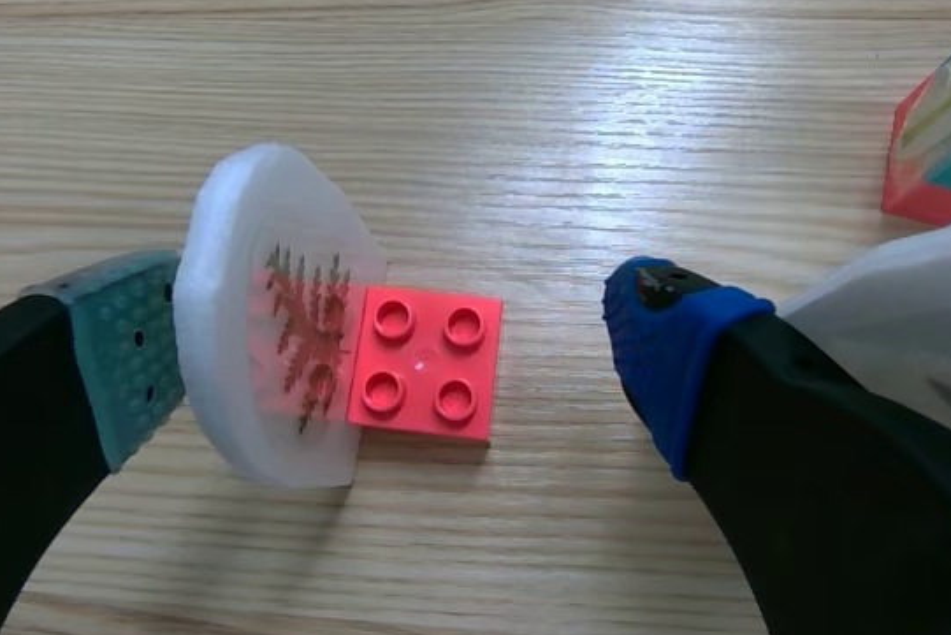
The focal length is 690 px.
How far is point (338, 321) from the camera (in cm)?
14.2
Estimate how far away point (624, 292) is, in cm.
12.4
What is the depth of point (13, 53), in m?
0.210
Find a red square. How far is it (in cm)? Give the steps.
Position in the image: (424, 379)
Endpoints: (357, 351), (495, 371)
Span in pixels = √((495 − 357)² + (371 − 351)²) = 139 px
Real span ≈ 3.2 cm
Distance from the camera = focal length × real span / span in pixels = 690 × 3.2 / 139 = 15.9 cm
